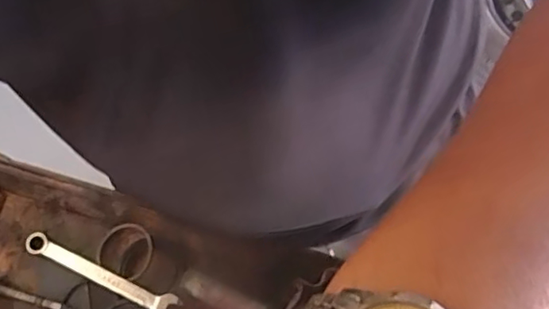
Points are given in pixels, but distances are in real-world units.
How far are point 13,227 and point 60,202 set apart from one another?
0.169ft

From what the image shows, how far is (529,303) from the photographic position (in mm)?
156

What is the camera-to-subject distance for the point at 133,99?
0.976 ft

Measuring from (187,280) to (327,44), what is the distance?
0.328 m

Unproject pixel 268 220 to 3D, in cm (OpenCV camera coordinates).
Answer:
(-0.4, 4.6, 38.8)

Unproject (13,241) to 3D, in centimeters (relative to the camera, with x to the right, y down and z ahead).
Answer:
(-26.4, 8.8, 57.5)

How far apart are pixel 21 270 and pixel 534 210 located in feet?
1.743

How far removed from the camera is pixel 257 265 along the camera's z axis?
0.551 metres

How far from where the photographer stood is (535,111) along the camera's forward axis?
0.183 m

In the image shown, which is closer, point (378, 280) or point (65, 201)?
point (378, 280)

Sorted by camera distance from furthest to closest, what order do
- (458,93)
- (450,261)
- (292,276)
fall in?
1. (292,276)
2. (458,93)
3. (450,261)

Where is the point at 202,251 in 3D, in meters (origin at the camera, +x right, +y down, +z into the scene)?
(-0.070, 0.096, 0.556)

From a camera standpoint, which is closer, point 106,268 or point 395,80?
point 395,80

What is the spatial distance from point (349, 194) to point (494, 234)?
24.4cm

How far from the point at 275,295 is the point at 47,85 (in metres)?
0.328

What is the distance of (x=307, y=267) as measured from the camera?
538 mm

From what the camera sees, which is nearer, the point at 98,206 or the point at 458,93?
the point at 458,93

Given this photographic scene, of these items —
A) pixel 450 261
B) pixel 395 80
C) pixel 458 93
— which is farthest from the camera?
pixel 458 93

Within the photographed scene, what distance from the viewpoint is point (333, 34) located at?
10.66 inches

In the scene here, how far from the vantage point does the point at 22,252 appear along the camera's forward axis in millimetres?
574

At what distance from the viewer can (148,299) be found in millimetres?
533

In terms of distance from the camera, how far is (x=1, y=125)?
0.540 meters
